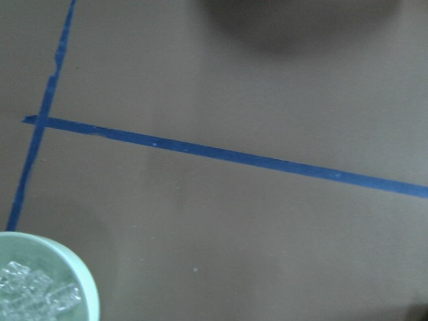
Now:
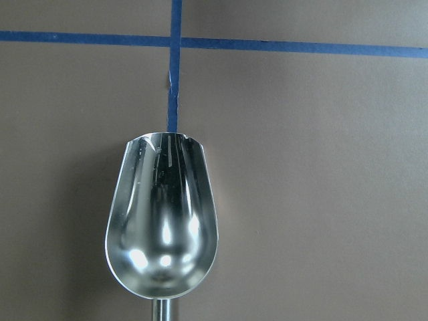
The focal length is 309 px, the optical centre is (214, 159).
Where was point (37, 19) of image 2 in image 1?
[205, 133]
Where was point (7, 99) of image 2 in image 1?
[160, 202]
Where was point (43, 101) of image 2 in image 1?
[193, 211]
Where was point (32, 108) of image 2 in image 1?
[182, 216]
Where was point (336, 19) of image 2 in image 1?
out of view
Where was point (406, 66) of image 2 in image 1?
out of view
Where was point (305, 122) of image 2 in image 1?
out of view
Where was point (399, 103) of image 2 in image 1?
out of view
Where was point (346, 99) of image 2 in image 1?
out of view
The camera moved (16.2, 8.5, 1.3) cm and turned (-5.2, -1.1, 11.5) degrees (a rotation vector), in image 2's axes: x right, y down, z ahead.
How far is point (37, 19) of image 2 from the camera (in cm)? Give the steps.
Same point in image 1: (205, 133)
Lens distortion: small
With the camera's turn undone = (205, 133) rotated by (5.2, 1.1, -11.5) degrees = (203, 106)
Shift in x = 203 - 37 = 166 px
Pixels from centre = 203 - 214 = -11 px
Depth = (focal length × move right - pixels from centre × move ahead) / shift = (309 × 16.2 - (-11) × 1.3) / 166 = (5005.8 - (-14.3)) / 166 = 5020.1 / 166 = 30.2 cm
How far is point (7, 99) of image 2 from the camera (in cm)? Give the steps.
Same point in image 1: (160, 202)
Lens distortion: small
With the camera's turn undone = (160, 202) rotated by (5.2, 1.1, -11.5) degrees = (173, 183)
Shift in x = 173 - 7 = 166 px
Pixels from centre = 173 - 214 = -41 px
Depth = (focal length × move right - pixels from centre × move ahead) / shift = (309 × 16.2 - (-41) × 1.3) / 166 = (5005.8 - (-53.3)) / 166 = 5059.1 / 166 = 30.5 cm
